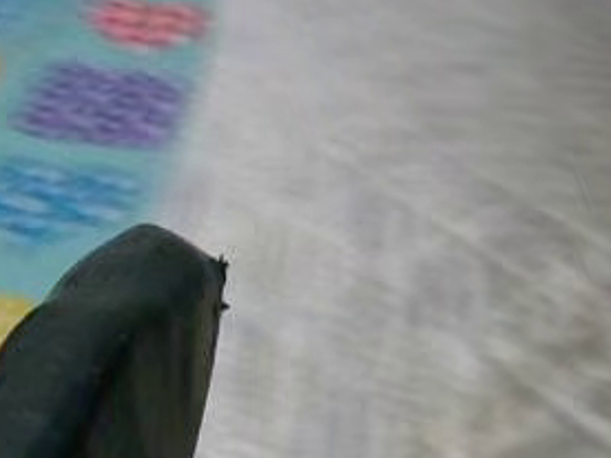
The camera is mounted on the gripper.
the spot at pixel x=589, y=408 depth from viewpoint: 60 cm.
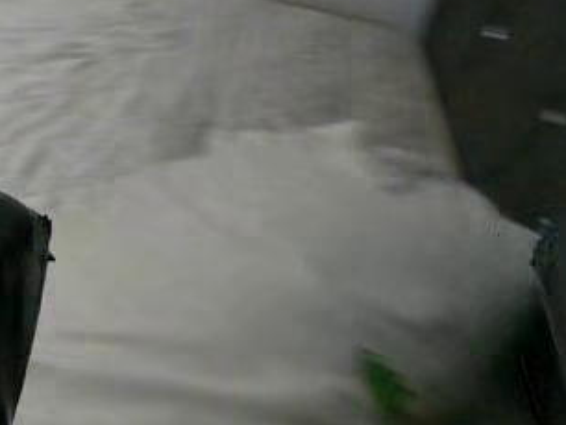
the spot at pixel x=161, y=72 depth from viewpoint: 102 cm.
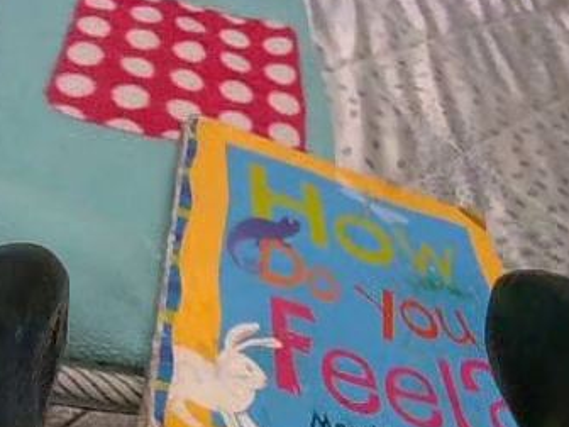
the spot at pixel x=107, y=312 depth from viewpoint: 22 cm.
